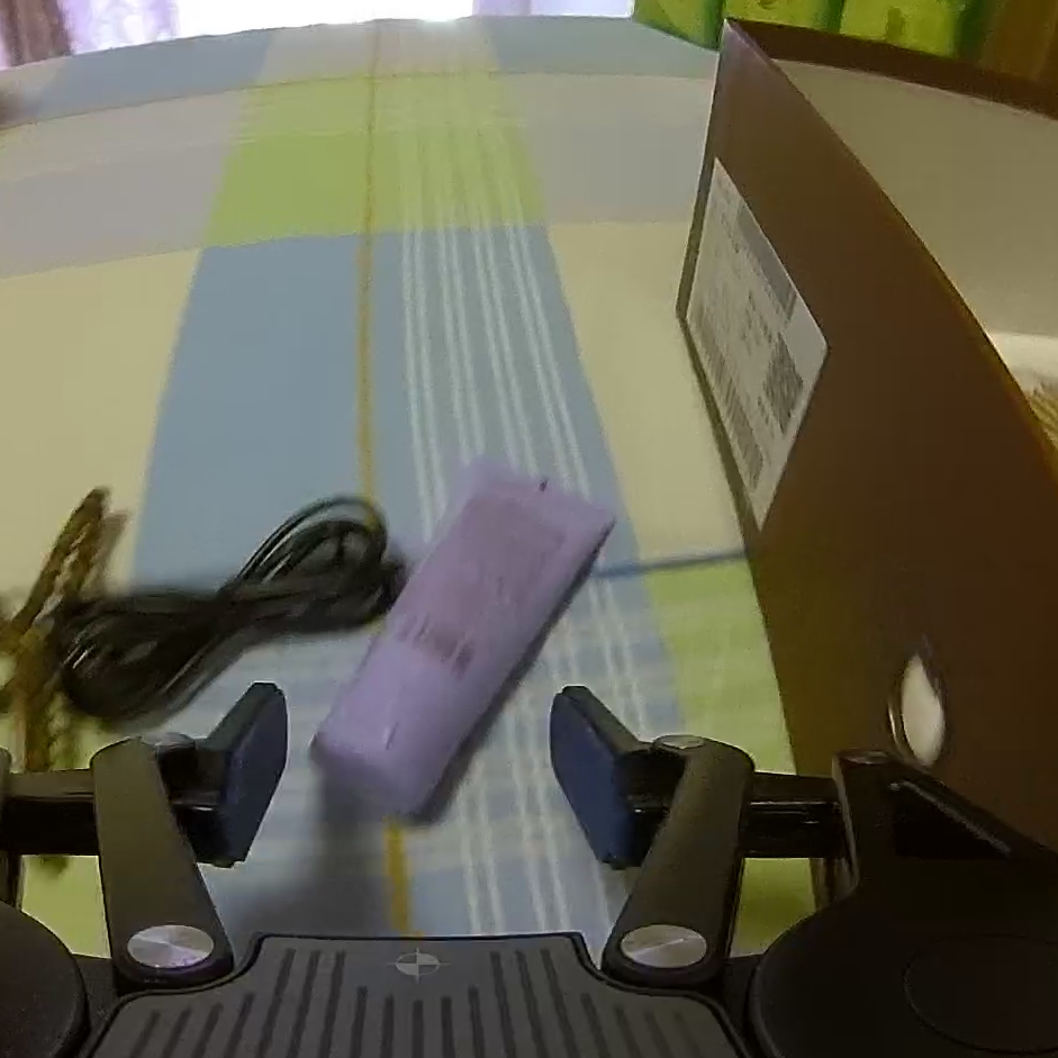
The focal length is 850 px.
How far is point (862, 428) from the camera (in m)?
0.159
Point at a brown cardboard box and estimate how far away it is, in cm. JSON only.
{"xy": [868, 423], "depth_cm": 15.6}
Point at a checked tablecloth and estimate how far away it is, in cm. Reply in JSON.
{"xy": [59, 353], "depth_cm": 29.6}
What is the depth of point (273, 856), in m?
0.183
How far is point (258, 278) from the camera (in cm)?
32.1
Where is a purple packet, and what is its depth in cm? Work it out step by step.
Pixel: (463, 636)
Endpoints: (396, 601), (520, 677)
Apparent size = √((520 - 396)² + (677 - 601)²) = 145 px
Actual size ≈ 3.5 cm
Depth = focal length · actual size / apparent size = 850 · 3.5 / 145 = 20.5 cm
